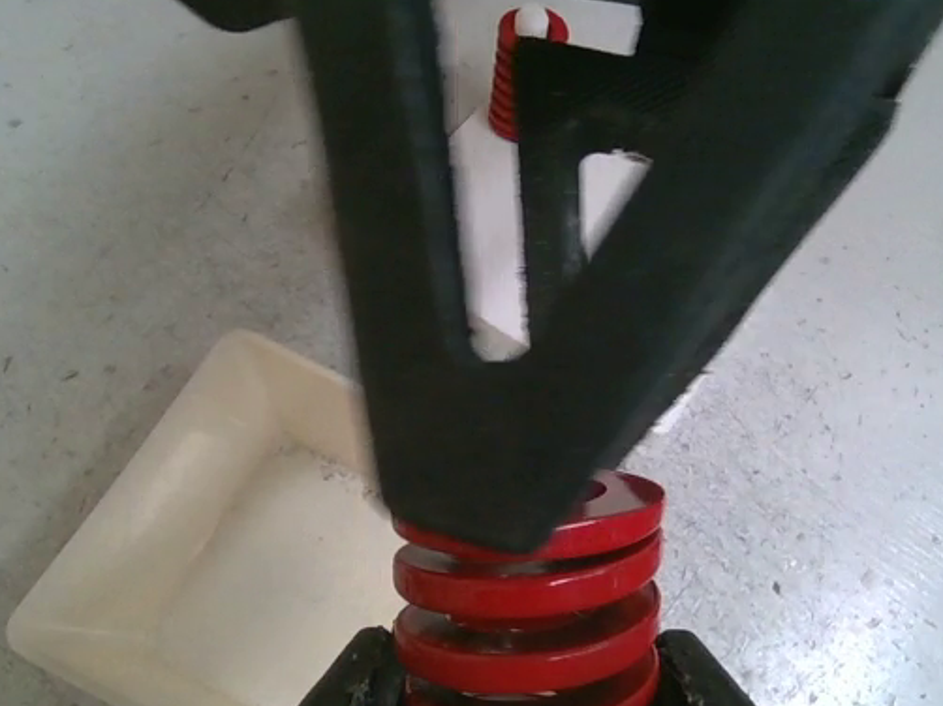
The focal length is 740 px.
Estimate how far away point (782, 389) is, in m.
0.327
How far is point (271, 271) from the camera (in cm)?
32.3
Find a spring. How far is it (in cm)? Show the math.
Pixel: (525, 650)
Opposite edges: (402, 664), (658, 664)
Size in the image = 658 - 402 = 256 px
Physical size: about 2.8 cm
Distance from the camera = focal length * physical size / size in the image = 740 * 2.8 / 256 = 8.1 cm
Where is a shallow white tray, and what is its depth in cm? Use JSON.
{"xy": [228, 566], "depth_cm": 27.2}
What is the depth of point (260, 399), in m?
0.260
